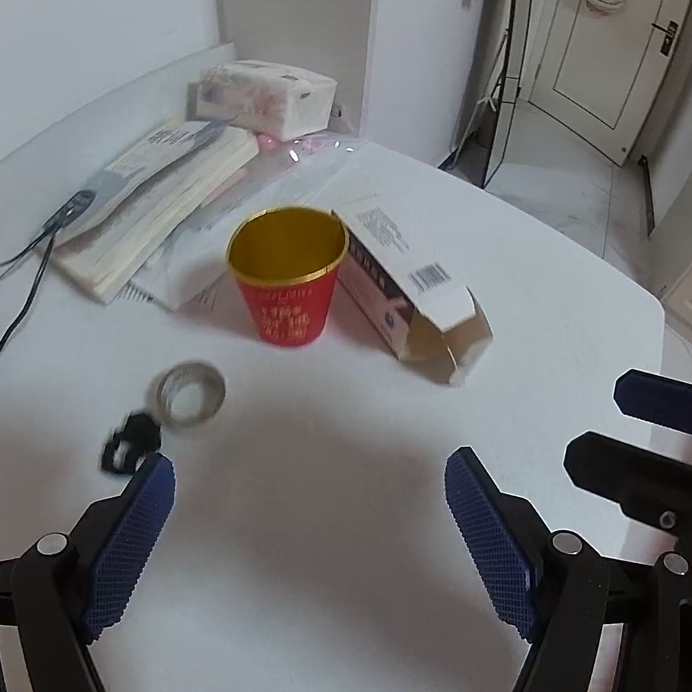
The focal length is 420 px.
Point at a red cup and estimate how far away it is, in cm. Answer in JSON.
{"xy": [283, 256], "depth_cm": 27.5}
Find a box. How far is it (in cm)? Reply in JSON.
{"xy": [420, 308], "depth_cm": 24.2}
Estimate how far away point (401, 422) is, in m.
0.269
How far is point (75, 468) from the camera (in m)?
0.247
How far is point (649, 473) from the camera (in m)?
0.080
